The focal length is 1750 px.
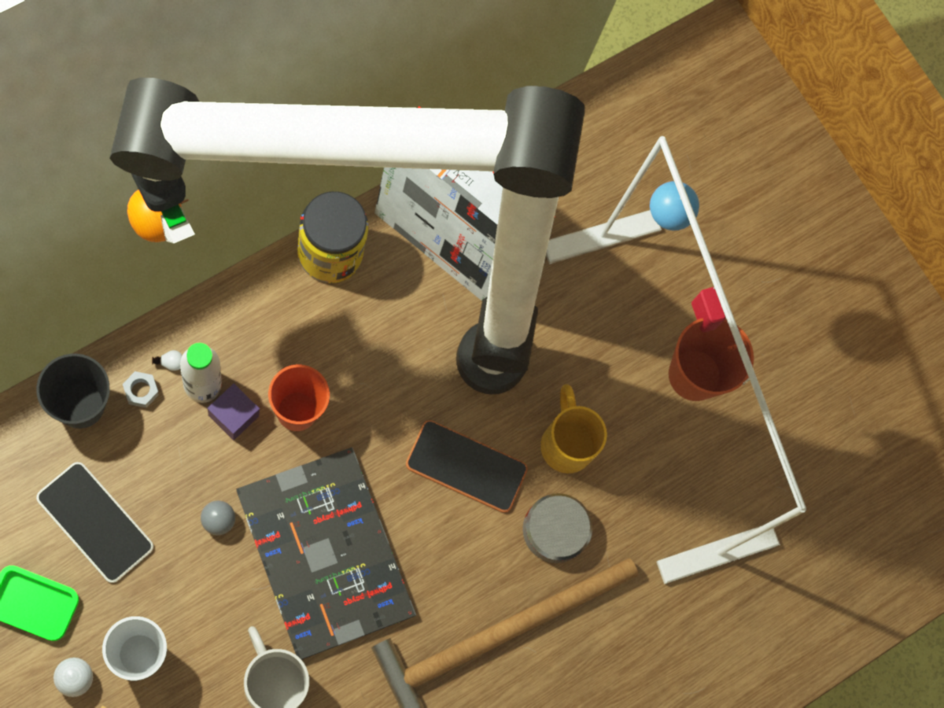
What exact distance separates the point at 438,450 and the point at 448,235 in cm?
27.5

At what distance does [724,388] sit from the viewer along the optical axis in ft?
6.609

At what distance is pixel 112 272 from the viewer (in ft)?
8.623

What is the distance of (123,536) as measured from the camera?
215.0 centimetres

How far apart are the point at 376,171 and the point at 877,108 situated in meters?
0.971

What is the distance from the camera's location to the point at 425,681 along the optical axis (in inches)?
84.43

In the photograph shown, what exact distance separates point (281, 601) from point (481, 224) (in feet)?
1.724

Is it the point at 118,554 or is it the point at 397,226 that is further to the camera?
the point at 397,226

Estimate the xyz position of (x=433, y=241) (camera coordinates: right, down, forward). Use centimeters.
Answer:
(-5.0, -14.4, 223.1)

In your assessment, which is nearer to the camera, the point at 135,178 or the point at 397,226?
the point at 135,178

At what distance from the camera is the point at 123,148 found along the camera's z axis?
1.651 m

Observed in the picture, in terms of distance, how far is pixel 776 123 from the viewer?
2.406m

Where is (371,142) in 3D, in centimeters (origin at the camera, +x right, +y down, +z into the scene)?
(-9.1, -19.1, 157.8)

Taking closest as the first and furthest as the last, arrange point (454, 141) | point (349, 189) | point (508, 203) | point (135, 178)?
point (454, 141) < point (508, 203) < point (135, 178) < point (349, 189)

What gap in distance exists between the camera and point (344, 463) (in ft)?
7.215

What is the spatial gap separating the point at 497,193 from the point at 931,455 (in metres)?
0.718

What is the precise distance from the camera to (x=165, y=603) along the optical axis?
2144mm
